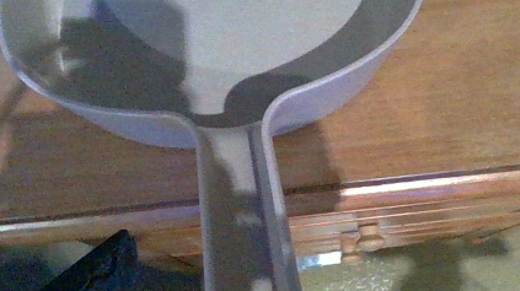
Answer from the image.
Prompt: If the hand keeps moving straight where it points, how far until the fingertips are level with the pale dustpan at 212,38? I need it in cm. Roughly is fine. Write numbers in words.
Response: Twenty-one centimetres.

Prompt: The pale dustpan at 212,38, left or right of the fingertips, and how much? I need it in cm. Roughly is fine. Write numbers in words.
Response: Five centimetres left.

